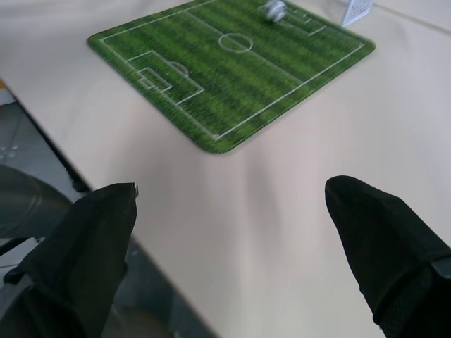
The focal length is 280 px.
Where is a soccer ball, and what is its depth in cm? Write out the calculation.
Pixel: (276, 10)
Edge pixels: (263, 11), (286, 11)
Apparent size = 286 - 263 = 23 px
Actual size ≈ 2.6 cm
Distance from the camera = focal length × actual size / apparent size = 280 × 2.6 / 23 = 31.7 cm
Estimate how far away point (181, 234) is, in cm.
16.5
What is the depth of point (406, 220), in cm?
6.7
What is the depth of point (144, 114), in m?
0.225
